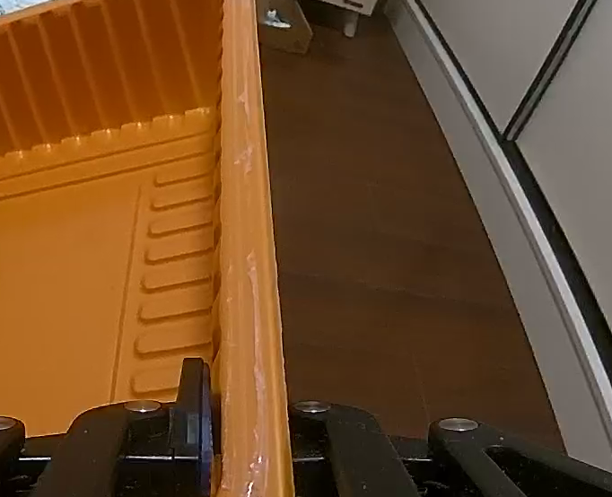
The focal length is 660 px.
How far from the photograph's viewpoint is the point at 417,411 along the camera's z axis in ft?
3.368

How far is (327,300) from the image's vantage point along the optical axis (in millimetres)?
1122

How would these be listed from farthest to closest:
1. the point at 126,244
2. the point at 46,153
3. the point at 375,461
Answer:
the point at 46,153 → the point at 126,244 → the point at 375,461

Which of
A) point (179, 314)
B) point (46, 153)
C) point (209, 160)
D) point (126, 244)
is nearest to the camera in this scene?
point (179, 314)

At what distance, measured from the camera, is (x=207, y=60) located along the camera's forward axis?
29.2 centimetres

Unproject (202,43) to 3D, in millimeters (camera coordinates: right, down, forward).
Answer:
(-45, -92, 289)

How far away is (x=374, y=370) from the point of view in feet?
3.452

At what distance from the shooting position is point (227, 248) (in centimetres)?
14.4

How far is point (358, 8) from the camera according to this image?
1.785 metres

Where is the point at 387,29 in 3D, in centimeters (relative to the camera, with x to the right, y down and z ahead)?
(26.3, -67.4, 199.9)

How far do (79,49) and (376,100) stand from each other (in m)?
1.433

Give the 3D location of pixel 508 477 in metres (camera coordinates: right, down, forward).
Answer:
(0.025, 0.027, 0.074)

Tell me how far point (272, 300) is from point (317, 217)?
1137 millimetres

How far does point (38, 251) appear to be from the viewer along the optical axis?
0.255 meters

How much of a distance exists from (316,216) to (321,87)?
19.05 inches

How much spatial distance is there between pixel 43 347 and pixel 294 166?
1153mm

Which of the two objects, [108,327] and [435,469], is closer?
[435,469]

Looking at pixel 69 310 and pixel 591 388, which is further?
pixel 591 388

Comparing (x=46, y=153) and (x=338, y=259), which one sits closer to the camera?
(x=46, y=153)

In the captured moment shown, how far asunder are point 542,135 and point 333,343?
660 mm

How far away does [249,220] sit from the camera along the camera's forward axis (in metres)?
0.151

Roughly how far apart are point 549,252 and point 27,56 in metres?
1.111

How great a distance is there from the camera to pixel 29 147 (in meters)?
0.307
